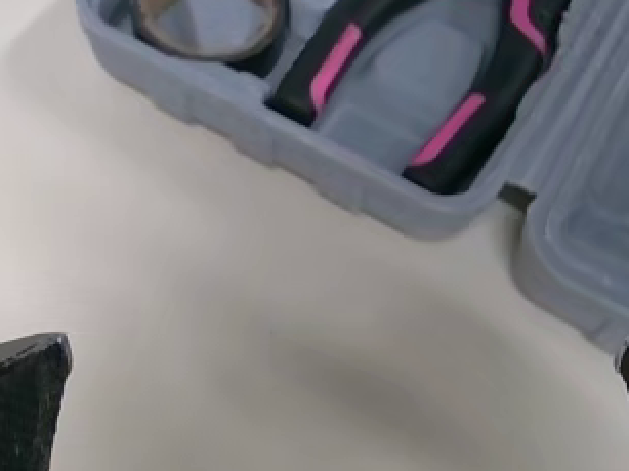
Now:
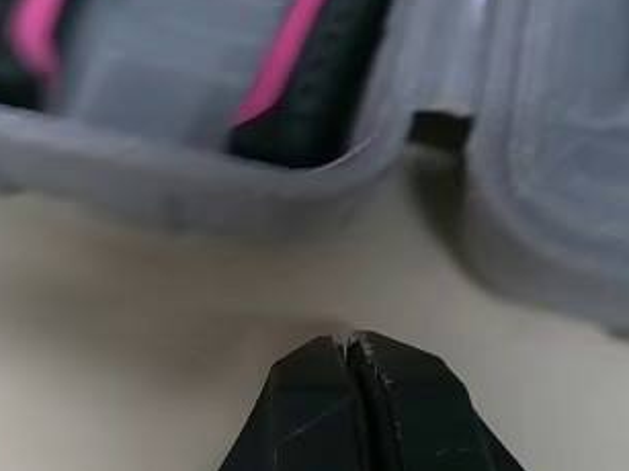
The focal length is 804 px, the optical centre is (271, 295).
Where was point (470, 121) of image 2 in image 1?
[534, 196]
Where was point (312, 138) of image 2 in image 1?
[447, 181]
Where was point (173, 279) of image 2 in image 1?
[352, 236]
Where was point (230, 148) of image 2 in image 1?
[402, 173]
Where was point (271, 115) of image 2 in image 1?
[429, 164]
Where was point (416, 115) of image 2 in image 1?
[505, 185]
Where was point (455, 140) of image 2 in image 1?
[523, 204]
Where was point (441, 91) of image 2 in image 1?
[523, 176]
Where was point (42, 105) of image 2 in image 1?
[311, 126]
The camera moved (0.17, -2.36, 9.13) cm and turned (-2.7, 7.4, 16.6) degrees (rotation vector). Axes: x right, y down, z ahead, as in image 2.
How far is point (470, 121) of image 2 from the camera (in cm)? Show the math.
Match in image 1: (534, 196)
Lens distortion: small
With the camera's turn undone = (534, 196) rotated by (2.7, -7.4, -16.6) degrees = (383, 106)
Parallax in x = 383 − 470 = -87 px
Pixels from centre = 383 − 271 = 112 px
Depth = (focal length × move right − pixels from centre × move ahead) / parallax = (804 × 0.17 − 112 × 9.13) / (-87) = (136.68 − 1022.56) / (-87) = -885.88 / (-87) = 10.2 cm
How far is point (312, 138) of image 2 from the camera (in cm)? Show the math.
Match in image 1: (447, 181)
Lens distortion: small
With the camera's turn undone = (447, 181) rotated by (2.7, -7.4, -16.6) degrees = (298, 114)
Parallax in y = 114 − 138 = -24 px
Pixels from centre = 114 − 295 = -181 px
Depth = (focal length × move down − pixels from centre × move ahead) / parallax = (804 × (-2.36) − (-181) × 9.13) / (-24) = (-1897.44 − (-1652.53)) / (-24) = -244.91 / (-24) = 10.2 cm
